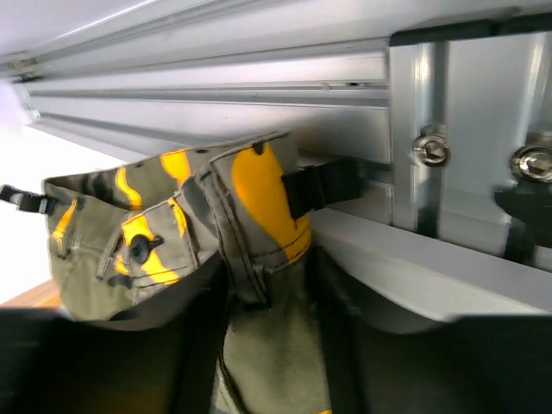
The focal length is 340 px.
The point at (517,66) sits 8.5 centimeters from the camera.
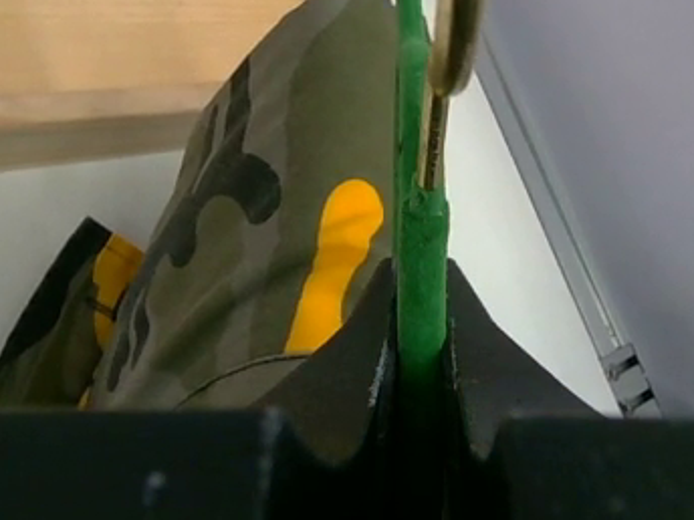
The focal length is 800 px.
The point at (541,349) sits 58.3 centimeters from the camera.
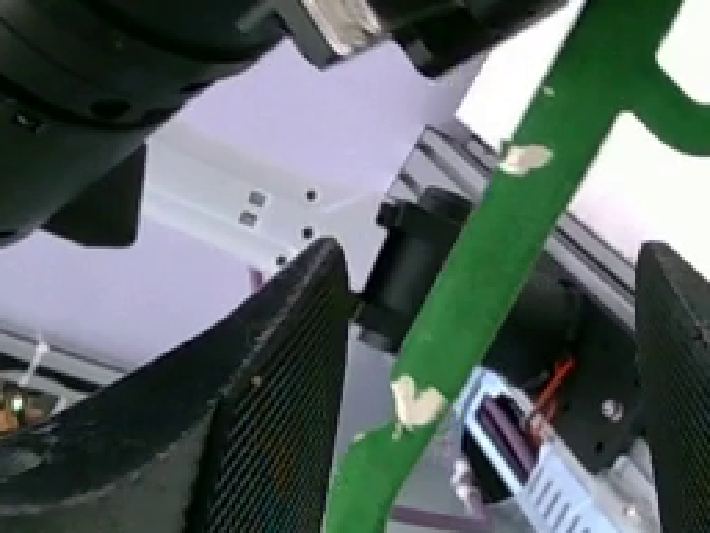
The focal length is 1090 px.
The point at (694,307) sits 11.5 centimeters from the camera.
